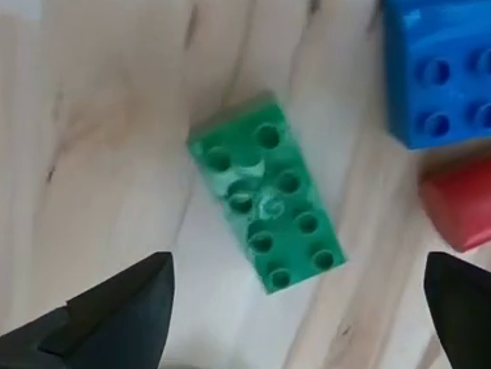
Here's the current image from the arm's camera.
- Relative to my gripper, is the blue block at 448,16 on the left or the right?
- Right
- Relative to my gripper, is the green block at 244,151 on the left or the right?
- Left
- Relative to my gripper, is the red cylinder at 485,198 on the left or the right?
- Right
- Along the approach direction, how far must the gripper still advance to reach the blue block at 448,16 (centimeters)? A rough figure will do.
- About 4 centimeters
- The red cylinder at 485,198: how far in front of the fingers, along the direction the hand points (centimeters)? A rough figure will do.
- About 4 centimeters
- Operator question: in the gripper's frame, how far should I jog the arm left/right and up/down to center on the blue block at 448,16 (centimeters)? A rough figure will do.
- Right 4 centimeters, up 6 centimeters
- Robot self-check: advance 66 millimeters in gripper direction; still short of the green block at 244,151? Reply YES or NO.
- NO
